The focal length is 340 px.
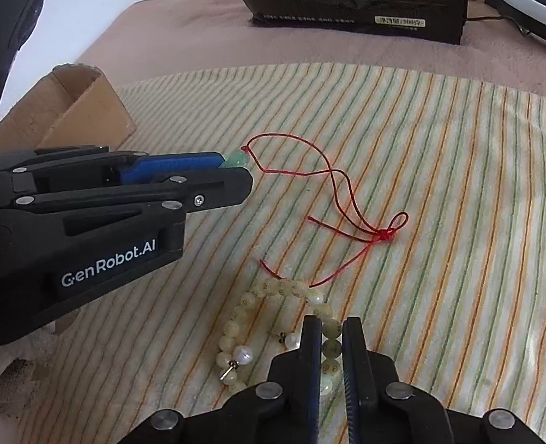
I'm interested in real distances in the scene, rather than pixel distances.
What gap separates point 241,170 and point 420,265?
0.316 feet

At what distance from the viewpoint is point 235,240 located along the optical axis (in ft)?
0.582

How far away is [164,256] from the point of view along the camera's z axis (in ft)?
0.343

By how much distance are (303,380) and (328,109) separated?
0.180 meters

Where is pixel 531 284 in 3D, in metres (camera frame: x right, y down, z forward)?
(0.117, 0.028, 0.119)

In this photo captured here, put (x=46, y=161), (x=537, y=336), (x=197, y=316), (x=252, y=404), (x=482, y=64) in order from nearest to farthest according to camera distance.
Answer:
(x=252, y=404) → (x=537, y=336) → (x=46, y=161) → (x=197, y=316) → (x=482, y=64)

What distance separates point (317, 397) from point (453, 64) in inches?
10.41

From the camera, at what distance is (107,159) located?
0.146 meters

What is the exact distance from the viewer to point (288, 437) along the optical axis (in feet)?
0.213

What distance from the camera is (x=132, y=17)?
50.5 cm

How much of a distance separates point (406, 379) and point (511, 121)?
0.173m

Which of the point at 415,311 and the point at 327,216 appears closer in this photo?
the point at 415,311

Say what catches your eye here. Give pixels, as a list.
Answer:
- pale bead bracelet [268, 289]

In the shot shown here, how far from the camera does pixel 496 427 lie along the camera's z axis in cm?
5.2

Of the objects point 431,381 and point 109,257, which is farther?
point 431,381

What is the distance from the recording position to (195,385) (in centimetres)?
14.1

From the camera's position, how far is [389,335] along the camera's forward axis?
5.09 inches

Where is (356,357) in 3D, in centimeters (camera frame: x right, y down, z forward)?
(2.3, 3.9, 8.9)
